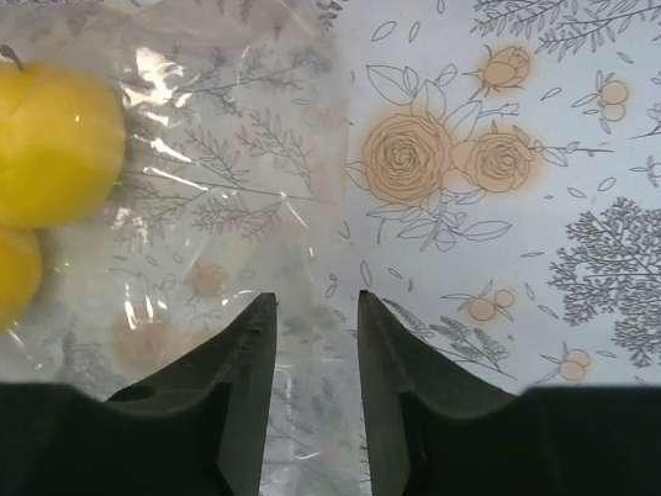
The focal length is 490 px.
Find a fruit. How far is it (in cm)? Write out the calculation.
Position in the image: (26, 142)
Endpoints: (25, 64), (25, 227)
Apparent size = 227 - 64 = 163 px
Actual size ~ 6.6 cm
Depth = focal length * actual size / apparent size = 490 * 6.6 / 163 = 19.8 cm
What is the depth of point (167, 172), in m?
0.25
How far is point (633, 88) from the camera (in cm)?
19.6
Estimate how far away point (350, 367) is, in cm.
24.0
